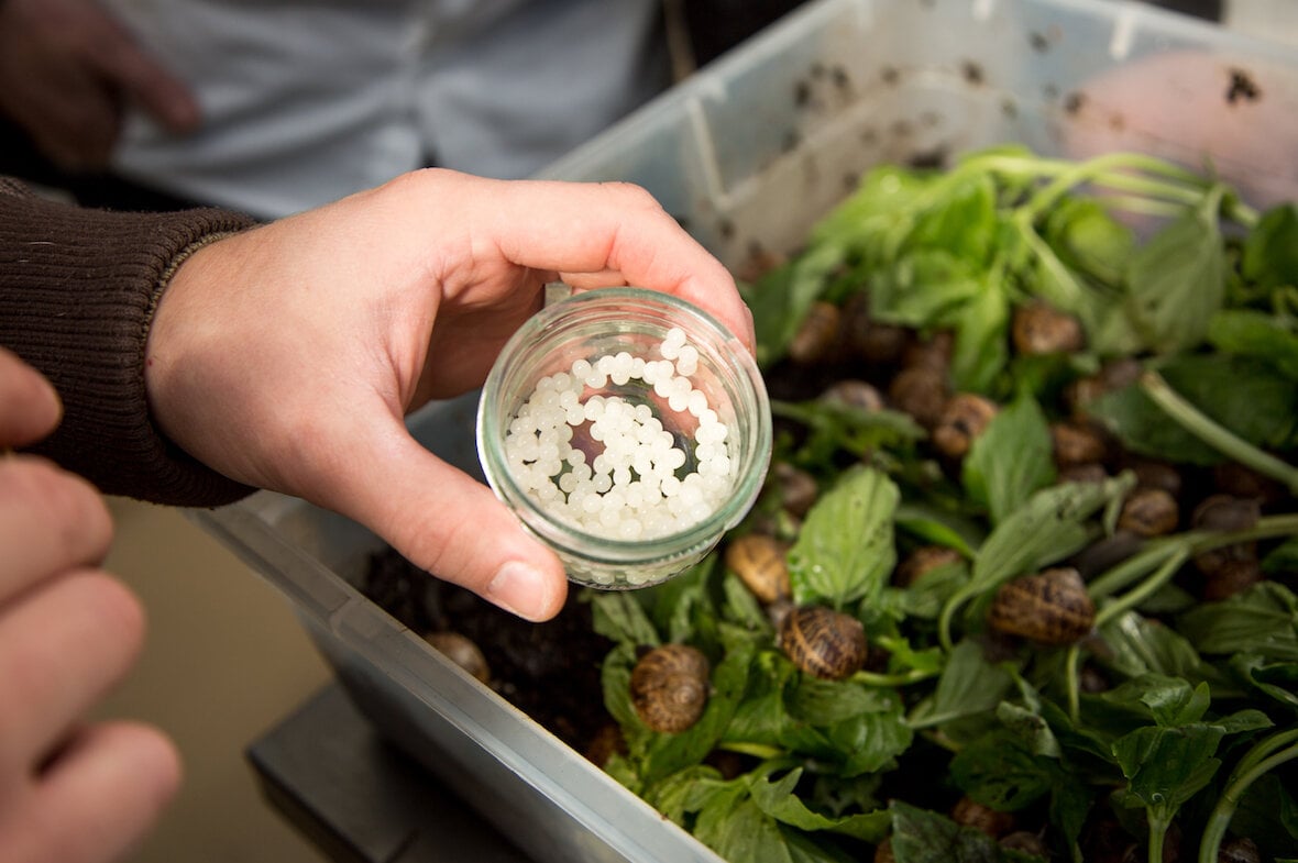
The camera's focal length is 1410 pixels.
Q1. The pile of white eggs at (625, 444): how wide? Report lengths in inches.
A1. That'd be about 2.0in.

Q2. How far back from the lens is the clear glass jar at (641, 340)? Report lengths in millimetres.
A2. The depth is 326mm.

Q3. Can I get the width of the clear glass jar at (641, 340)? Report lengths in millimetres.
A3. Maybe 63mm.

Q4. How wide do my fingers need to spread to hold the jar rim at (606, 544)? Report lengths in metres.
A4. Maybe 0.059m.

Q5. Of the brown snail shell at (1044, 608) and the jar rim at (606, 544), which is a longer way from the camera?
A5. I think the brown snail shell.

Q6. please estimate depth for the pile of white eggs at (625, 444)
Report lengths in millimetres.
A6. Estimated at 313mm.

